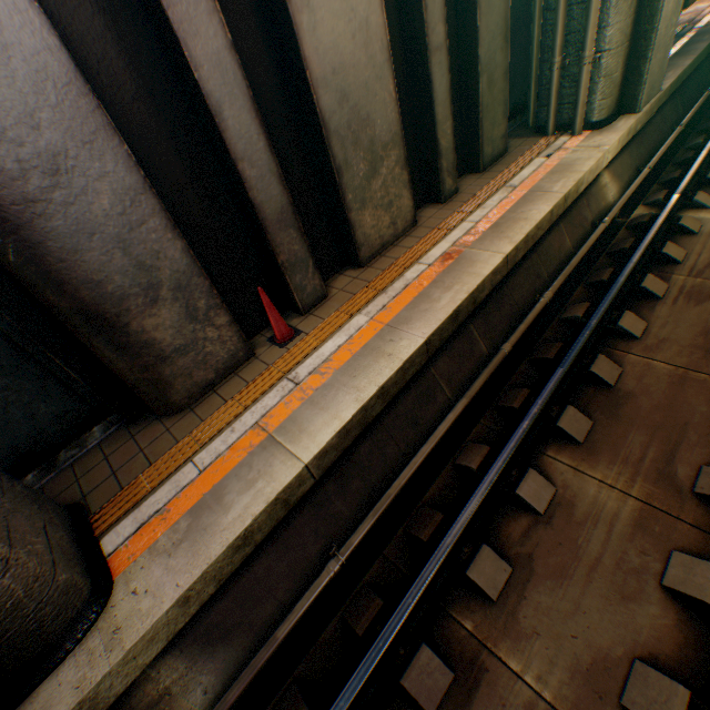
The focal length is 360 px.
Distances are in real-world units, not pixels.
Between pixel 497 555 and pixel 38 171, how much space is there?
17.2 feet

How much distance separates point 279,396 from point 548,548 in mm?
3212

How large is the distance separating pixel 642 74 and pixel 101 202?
9.94 metres

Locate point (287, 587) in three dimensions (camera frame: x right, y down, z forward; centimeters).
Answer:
(-67, 233, 356)

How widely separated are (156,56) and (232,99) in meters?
0.73

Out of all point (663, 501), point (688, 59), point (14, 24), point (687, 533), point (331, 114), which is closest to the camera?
point (14, 24)

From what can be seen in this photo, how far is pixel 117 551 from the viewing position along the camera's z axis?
3.30 m

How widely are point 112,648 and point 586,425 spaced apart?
5.04 metres

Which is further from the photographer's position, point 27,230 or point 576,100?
point 576,100

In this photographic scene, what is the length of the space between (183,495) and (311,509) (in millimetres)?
1288

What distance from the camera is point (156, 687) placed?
2.97 metres

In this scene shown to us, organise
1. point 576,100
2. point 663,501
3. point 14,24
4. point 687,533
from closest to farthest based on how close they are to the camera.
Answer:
point 14,24
point 687,533
point 663,501
point 576,100

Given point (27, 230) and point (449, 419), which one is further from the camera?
point (449, 419)

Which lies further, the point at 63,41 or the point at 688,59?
the point at 688,59

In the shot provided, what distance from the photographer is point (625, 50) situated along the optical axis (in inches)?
271

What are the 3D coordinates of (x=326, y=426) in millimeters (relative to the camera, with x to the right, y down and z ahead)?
(-296, 748, 3711)

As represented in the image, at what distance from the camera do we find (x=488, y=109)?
688cm

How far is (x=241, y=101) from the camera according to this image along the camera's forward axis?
3.74 meters

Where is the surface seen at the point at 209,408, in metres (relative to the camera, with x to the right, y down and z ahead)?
(-1.80, 0.66, 4.38)

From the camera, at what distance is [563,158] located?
6965 millimetres

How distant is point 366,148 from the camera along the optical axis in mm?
5117

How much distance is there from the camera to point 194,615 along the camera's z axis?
313cm

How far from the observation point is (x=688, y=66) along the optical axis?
359 inches
